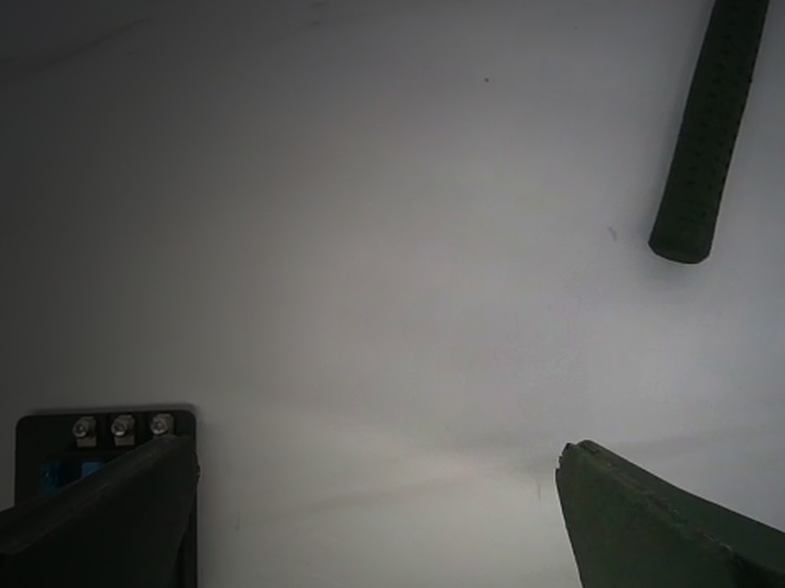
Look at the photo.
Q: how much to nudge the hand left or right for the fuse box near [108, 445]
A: 3.9 inches left
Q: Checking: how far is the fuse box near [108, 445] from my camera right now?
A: 9.2 inches
